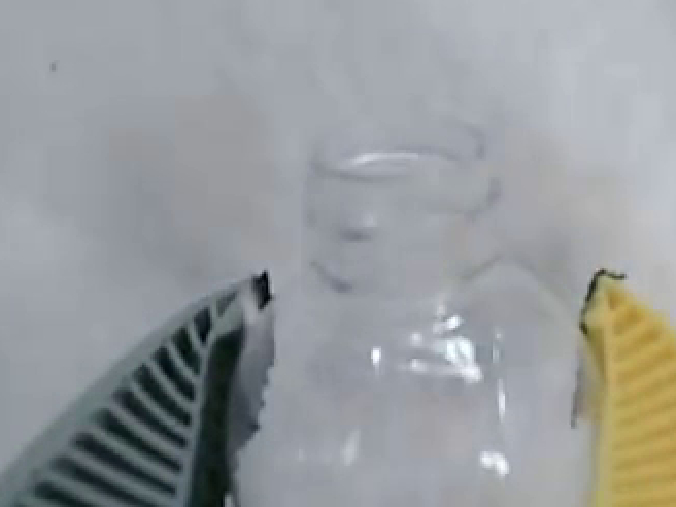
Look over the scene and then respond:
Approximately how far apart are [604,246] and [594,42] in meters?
0.029

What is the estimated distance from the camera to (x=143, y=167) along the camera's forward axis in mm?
126

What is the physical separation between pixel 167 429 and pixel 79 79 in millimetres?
49

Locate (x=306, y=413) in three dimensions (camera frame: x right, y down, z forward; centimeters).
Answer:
(-0.4, 1.8, 11.1)

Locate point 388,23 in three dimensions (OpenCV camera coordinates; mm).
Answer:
(7, -30, 119)

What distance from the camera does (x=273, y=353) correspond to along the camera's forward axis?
0.380 ft

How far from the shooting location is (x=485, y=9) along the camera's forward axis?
0.385 ft

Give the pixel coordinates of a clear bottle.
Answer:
[404,225]

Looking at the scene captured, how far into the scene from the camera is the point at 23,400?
14.0cm

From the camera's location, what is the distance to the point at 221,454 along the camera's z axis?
10.1 cm

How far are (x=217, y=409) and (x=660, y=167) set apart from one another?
0.066 meters

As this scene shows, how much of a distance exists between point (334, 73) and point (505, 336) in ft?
0.132

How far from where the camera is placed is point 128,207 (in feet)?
0.421

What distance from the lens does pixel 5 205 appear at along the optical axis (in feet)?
0.422

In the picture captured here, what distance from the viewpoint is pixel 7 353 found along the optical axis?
13.8cm
